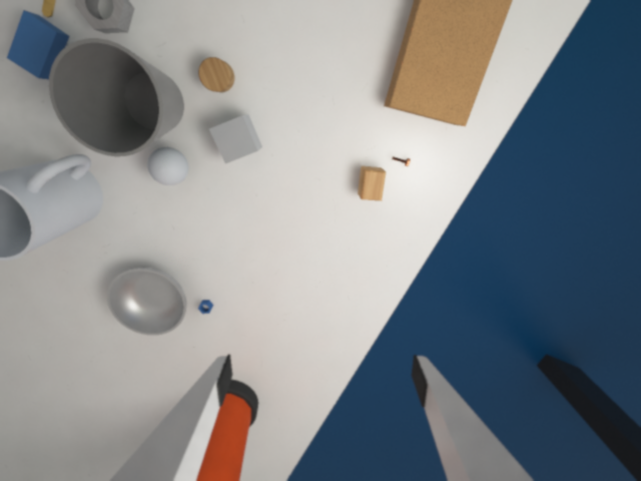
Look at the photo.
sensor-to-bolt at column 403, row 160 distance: 38.0 centimetres
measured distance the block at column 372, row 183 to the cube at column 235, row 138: 14.7 centimetres
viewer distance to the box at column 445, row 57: 32.3 centimetres
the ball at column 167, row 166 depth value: 34.4 centimetres
